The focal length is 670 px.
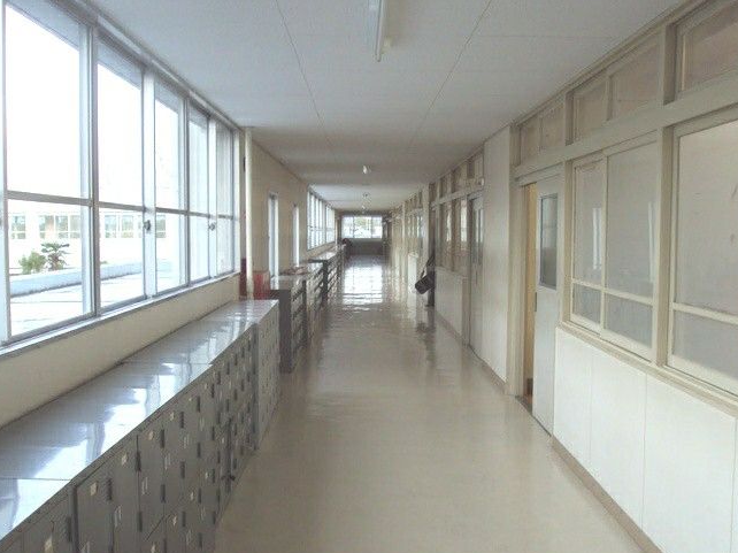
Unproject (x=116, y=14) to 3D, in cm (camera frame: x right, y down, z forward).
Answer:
(-125, -130, 337)

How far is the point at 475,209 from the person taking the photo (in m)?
8.87

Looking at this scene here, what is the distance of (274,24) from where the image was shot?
351cm

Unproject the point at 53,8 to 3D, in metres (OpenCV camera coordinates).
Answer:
(-1.42, -1.20, 3.05)

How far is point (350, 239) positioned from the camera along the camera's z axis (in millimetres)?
38096

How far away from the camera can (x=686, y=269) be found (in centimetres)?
312

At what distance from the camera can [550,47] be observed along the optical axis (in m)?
3.85

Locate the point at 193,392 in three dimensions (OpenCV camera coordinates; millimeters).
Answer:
(-804, 533, 3100)

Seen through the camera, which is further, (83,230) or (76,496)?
(83,230)

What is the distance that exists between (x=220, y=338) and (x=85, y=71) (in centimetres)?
174

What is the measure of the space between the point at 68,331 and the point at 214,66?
7.12 feet

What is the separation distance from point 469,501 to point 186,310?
2.46m

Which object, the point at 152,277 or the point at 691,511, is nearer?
the point at 691,511

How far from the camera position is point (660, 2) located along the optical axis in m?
3.08

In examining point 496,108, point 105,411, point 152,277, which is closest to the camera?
point 105,411

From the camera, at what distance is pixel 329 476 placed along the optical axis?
4.32 meters

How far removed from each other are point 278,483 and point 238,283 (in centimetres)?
317

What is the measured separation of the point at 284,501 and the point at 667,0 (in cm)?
328

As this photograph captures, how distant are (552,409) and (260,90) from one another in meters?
3.33

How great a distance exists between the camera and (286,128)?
22.5 feet

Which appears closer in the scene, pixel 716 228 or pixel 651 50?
pixel 716 228

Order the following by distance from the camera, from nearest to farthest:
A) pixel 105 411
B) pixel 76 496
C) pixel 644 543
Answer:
1. pixel 76 496
2. pixel 105 411
3. pixel 644 543

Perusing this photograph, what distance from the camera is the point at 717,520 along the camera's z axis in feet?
8.68
